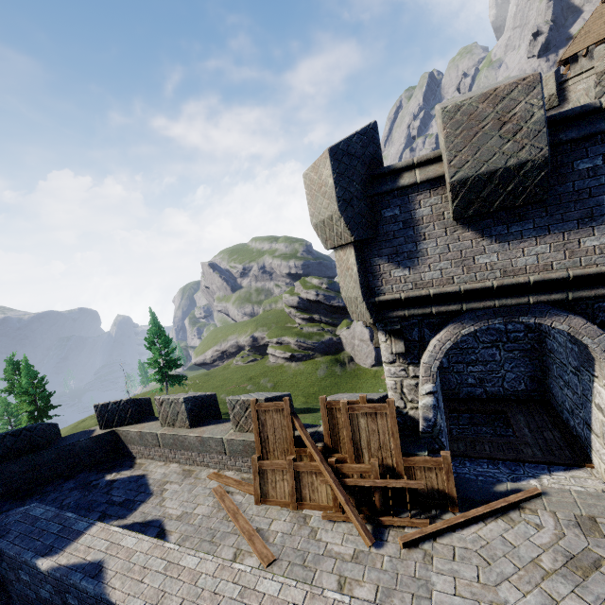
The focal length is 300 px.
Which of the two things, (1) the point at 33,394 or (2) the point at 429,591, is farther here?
(1) the point at 33,394

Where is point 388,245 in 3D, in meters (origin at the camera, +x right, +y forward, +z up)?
(1.73, 6.07, 1.15)

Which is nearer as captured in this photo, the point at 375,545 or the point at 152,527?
the point at 375,545

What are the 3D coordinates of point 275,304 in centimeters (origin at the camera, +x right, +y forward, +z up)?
(-696, 7819, -61)

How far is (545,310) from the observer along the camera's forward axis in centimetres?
540

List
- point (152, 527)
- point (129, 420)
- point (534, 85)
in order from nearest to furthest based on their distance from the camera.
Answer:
point (534, 85) → point (152, 527) → point (129, 420)

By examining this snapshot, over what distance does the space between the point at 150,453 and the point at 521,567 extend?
10.0 meters

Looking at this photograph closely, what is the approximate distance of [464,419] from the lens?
10.3m

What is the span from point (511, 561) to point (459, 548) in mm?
753

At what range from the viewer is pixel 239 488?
7832mm

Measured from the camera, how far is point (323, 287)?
210 feet

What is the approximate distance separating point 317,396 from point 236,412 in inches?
1607

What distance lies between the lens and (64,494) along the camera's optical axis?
910cm

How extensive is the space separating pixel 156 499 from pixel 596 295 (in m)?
10.8

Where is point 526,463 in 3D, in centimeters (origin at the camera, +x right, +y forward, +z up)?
(515, 697, -372)

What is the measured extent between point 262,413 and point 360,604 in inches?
174

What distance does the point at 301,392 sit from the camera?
48.7 metres

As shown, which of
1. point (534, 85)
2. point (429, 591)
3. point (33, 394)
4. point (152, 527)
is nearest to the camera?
point (534, 85)

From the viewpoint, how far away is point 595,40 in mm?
22891

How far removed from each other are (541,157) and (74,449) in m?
14.5

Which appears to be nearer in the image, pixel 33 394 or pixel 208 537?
pixel 208 537

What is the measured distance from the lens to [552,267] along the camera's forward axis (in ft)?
16.7

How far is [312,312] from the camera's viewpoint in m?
65.3
